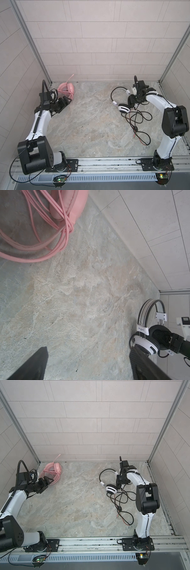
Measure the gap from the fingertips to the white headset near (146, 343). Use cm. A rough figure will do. 44cm
